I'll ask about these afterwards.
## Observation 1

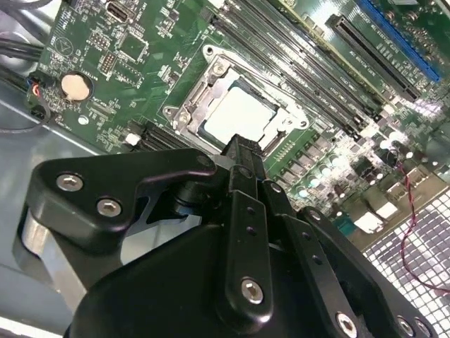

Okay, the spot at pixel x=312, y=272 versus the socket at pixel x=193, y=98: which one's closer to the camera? The spot at pixel x=312, y=272.
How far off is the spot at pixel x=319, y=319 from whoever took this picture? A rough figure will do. 3 inches.
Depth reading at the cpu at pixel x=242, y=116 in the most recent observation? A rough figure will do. 9 inches.
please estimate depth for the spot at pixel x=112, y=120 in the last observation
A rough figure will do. 9 inches.
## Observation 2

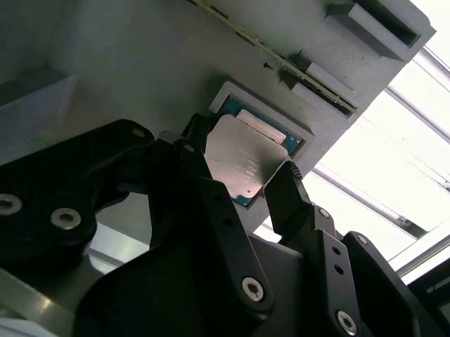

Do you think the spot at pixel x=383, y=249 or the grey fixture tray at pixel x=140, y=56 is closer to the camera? The grey fixture tray at pixel x=140, y=56.
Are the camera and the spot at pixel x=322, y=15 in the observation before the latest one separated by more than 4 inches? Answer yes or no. Yes.
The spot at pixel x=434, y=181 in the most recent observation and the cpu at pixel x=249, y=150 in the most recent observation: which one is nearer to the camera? The cpu at pixel x=249, y=150 in the most recent observation.
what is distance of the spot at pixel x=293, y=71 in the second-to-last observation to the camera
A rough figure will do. 8 inches.
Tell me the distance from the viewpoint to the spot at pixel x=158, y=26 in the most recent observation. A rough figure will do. 5 inches.
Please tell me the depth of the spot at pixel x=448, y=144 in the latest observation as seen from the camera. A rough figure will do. 7 inches.
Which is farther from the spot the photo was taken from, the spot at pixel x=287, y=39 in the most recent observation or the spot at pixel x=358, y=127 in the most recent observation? The spot at pixel x=358, y=127 in the most recent observation.
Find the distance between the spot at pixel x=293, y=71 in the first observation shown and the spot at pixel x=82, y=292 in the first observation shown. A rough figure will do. 8 inches.
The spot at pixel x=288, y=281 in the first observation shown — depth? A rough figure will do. 3 inches.
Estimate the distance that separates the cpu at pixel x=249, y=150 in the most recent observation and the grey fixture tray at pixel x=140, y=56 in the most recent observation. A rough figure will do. 3 inches.
